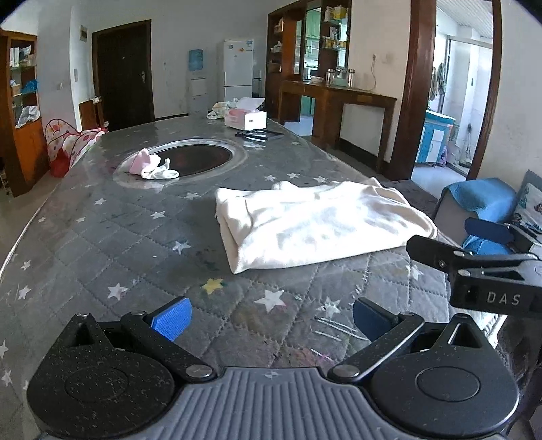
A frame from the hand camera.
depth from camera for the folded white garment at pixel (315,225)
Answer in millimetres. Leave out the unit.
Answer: 288
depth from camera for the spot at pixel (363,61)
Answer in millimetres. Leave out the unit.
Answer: 1915
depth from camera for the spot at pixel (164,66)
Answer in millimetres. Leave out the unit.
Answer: 3216
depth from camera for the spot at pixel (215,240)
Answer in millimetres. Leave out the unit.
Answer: 296
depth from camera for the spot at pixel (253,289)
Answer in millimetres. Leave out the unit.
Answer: 239
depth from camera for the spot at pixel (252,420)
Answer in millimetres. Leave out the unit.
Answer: 44
